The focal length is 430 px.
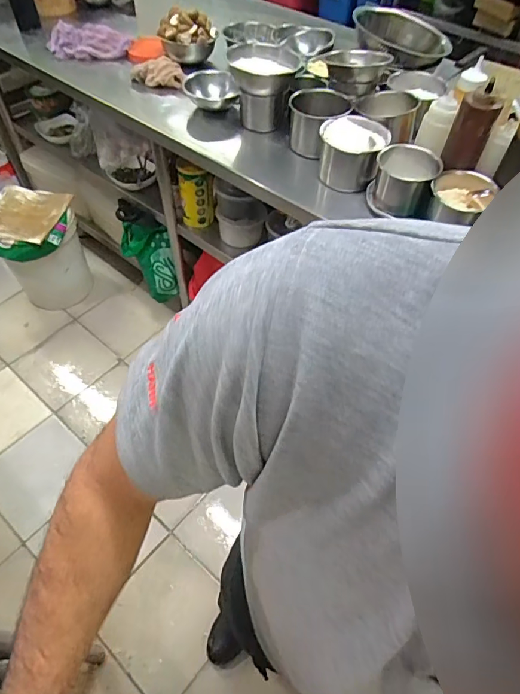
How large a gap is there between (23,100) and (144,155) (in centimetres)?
54.9

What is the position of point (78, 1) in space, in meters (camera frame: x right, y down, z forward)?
(-0.623, -1.186, 1.490)

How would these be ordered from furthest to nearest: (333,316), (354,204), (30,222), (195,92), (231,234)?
1. (30,222)
2. (231,234)
3. (195,92)
4. (354,204)
5. (333,316)

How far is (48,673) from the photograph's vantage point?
0.309 meters

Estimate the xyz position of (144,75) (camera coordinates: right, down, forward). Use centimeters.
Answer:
(-30.8, -72.6, 115.9)

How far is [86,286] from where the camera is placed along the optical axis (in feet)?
5.798

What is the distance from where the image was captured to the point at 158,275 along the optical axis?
153.9 cm

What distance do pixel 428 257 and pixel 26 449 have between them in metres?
1.567

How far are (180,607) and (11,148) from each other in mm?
1796

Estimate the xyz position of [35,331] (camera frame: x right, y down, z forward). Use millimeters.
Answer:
(-884, -62, 1709)

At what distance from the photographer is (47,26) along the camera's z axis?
1.404 m

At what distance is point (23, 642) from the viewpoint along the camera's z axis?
0.313m

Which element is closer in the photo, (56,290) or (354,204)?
(354,204)

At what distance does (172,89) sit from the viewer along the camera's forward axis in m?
1.125

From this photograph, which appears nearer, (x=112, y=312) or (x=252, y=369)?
(x=252, y=369)

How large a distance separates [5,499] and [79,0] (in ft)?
5.488

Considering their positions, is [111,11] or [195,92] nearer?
[195,92]

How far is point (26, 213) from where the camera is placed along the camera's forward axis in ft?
5.193

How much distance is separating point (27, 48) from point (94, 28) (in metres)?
0.200

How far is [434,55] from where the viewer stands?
1.063m

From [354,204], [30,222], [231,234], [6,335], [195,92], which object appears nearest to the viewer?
[354,204]

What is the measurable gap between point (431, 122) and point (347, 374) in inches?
31.95

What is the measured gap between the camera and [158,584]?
1.173 m
